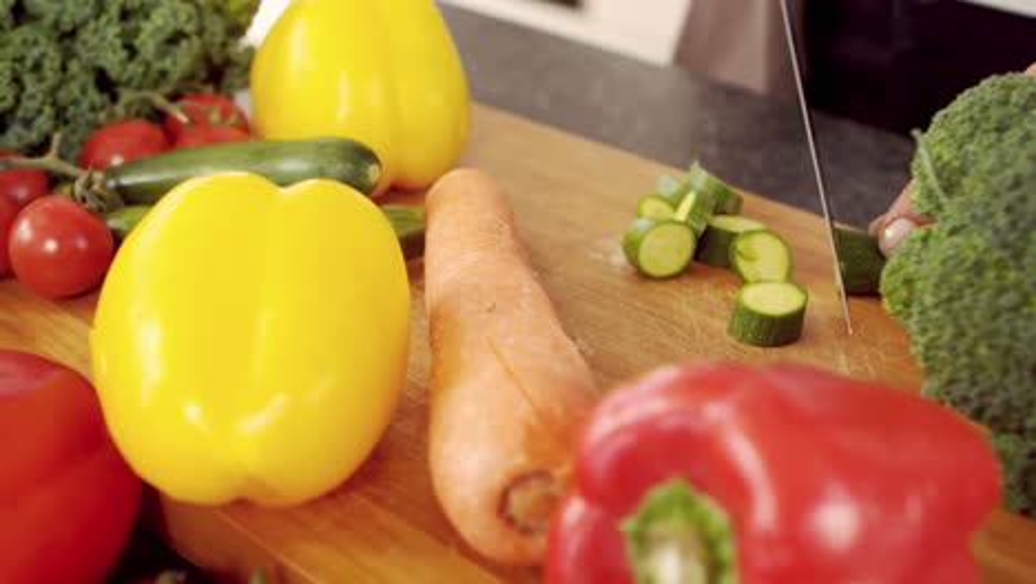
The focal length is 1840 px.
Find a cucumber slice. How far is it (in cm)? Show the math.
Location: (769, 313)
Edges: (727, 330), (806, 297)
Apparent size = √((806 − 727)² + (330 − 297)²) = 86 px
True size ≈ 3.2 cm
Distance from the camera = focal length × true size ÷ apparent size = 1840 × 3.2 ÷ 86 = 68.5 cm
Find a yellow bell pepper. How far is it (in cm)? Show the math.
Location: (251, 337)
Edges: (171, 496), (330, 182)
Apparent size = √((330 − 171)² + (496 − 182)²) = 352 px
True size ≈ 10.9 cm
Distance from the camera = focal length × true size ÷ apparent size = 1840 × 10.9 ÷ 352 = 57.0 cm
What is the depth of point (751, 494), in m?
0.472
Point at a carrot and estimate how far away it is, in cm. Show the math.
Location: (496, 377)
Edges: (470, 169), (519, 562)
Apparent size = √((519 − 470)² + (562 − 169)²) = 396 px
True size ≈ 12.6 cm
Distance from the camera = focal length × true size ÷ apparent size = 1840 × 12.6 ÷ 396 = 58.5 cm
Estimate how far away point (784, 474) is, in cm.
47.1
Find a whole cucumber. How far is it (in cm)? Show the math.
Location: (249, 160)
Edges: (105, 175), (377, 155)
Apparent size = √((377 − 105)² + (175 − 155)²) = 273 px
True size ≈ 10.9 cm
Distance from the camera = focal length × true size ÷ apparent size = 1840 × 10.9 ÷ 273 = 73.5 cm
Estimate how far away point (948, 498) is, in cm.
48.1
